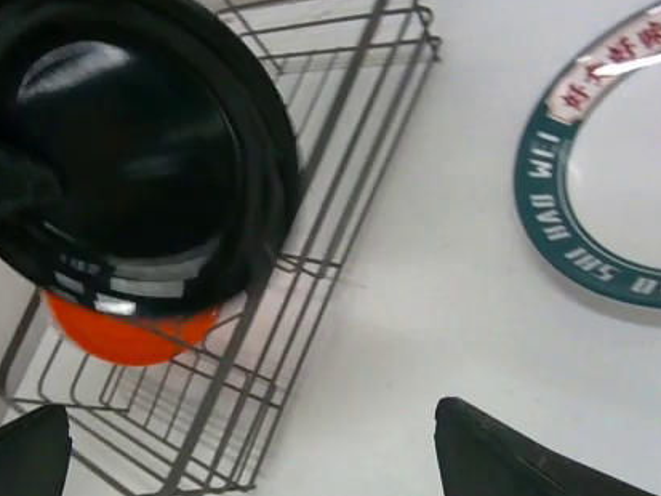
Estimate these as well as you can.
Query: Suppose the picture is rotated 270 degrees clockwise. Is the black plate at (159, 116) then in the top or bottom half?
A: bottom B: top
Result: A
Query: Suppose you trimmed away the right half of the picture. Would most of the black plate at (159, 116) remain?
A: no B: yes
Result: B
